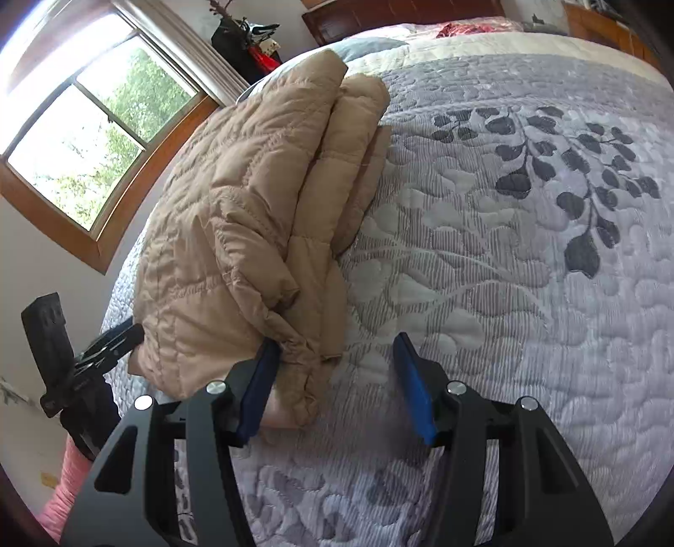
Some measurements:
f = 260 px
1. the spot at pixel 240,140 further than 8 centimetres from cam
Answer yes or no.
Yes
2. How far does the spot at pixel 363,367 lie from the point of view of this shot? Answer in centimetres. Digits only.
11.3
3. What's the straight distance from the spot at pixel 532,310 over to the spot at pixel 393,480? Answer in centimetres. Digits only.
9.2
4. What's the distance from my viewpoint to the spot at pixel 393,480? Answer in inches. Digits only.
3.2
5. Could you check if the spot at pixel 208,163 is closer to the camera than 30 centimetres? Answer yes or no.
Yes
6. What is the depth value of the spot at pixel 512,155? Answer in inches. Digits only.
4.8
